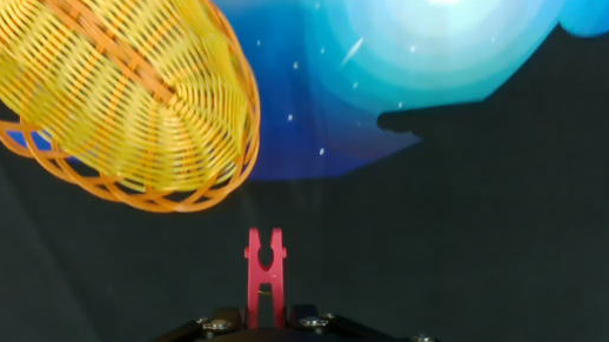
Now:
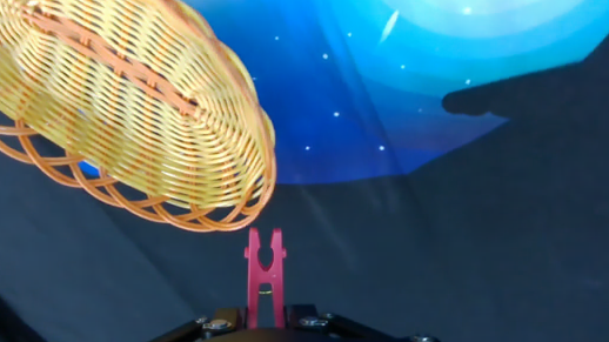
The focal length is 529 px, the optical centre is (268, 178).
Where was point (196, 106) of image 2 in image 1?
[174, 93]
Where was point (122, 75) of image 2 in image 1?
[103, 53]
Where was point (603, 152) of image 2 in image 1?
[480, 171]
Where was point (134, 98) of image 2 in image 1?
[108, 76]
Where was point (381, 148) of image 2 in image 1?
[321, 151]
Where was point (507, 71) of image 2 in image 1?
[429, 100]
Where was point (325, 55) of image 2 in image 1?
[295, 65]
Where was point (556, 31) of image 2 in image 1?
[469, 75]
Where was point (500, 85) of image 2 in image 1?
[422, 111]
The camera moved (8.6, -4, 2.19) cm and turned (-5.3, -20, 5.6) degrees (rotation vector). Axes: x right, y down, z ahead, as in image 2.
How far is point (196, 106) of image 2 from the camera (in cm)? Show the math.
Same point in image 1: (174, 93)
Lens distortion: small
Corrected for the turn = (174, 93) rotated by (5.3, 20, -5.6) degrees = (350, 43)
Parallax in x = 350 − 196 = 154 px
Pixels from centre = 350 − 268 = 82 px
Depth = (focal length × move right − pixels from centre × move ahead) / parallax = (529 × 8.6 − 82 × 2.19) / 154 = (4549.4 − 179.58) / 154 = 4369.82 / 154 = 28.4 cm
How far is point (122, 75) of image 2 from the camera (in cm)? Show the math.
Same point in image 1: (103, 53)
Lens distortion: small
Corrected for the turn = (103, 53) rotated by (5.3, 20, -5.6) degrees = (278, 15)
Parallax in x = 278 − 122 = 156 px
Pixels from centre = 278 − 268 = 10 px
Depth = (focal length × move right − pixels from centre × move ahead) / parallax = (529 × 8.6 − 10 × 2.19) / 156 = (4549.4 − 21.9) / 156 = 4527.5 / 156 = 29.0 cm
